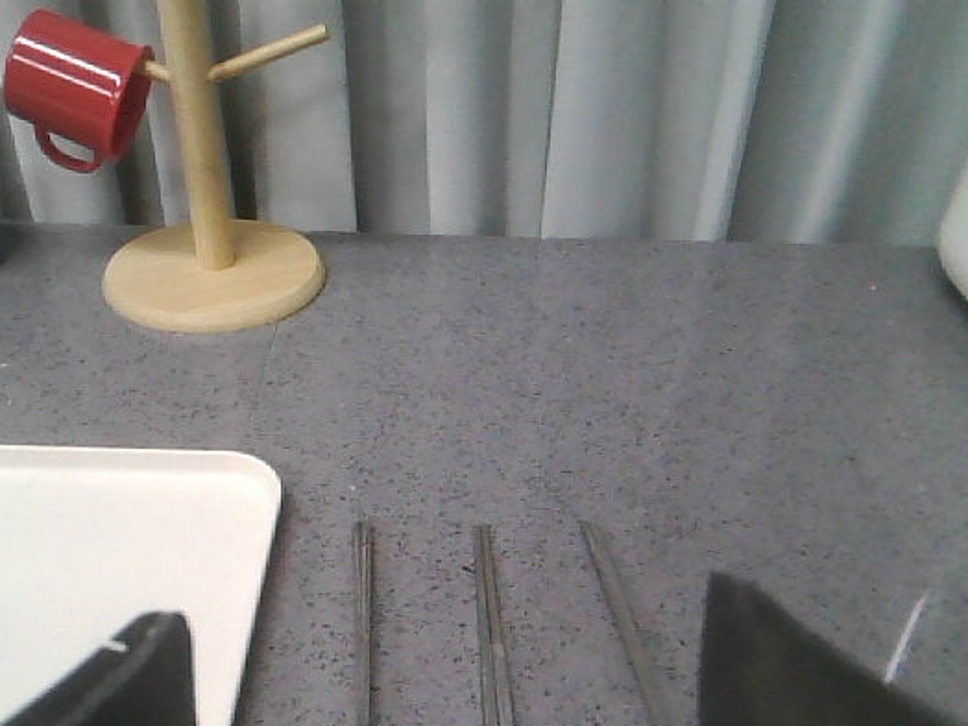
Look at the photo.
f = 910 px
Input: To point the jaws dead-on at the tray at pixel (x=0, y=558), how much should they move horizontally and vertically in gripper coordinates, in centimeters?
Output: 20.5 cm to the left, then 13.6 cm down
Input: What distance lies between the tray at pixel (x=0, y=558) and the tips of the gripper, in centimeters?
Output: 36.7 cm
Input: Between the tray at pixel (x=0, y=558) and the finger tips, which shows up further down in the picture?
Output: the finger tips
